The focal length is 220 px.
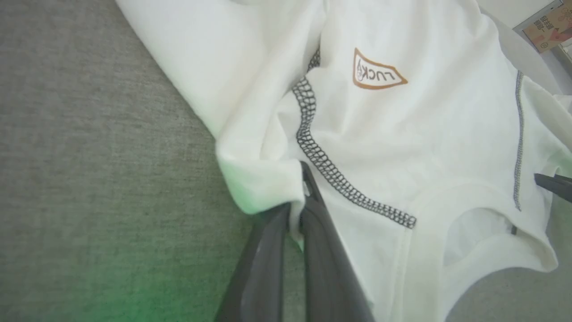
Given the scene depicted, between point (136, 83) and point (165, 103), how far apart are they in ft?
0.041

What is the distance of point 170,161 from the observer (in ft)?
0.260

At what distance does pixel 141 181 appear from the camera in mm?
75

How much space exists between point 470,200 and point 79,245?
210 millimetres

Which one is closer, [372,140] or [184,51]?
[184,51]

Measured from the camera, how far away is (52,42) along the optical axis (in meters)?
0.074

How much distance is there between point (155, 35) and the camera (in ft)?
0.283

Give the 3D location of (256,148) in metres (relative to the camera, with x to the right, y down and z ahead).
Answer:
(-0.011, -0.002, 0.087)

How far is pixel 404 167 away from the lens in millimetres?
129

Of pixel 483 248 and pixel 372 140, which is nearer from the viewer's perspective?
pixel 372 140

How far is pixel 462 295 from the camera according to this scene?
13.3 centimetres

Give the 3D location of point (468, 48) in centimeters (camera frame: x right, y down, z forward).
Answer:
(16.0, -9.1, 18.3)

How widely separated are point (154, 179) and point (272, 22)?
91mm

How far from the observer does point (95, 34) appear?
0.262 feet

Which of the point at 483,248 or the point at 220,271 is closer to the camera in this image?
the point at 220,271

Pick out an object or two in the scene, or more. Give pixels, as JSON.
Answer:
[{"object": "orange-brown printed card", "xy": [550, 23]}]

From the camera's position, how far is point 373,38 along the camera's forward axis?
134 mm

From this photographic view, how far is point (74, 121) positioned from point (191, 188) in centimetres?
4.5
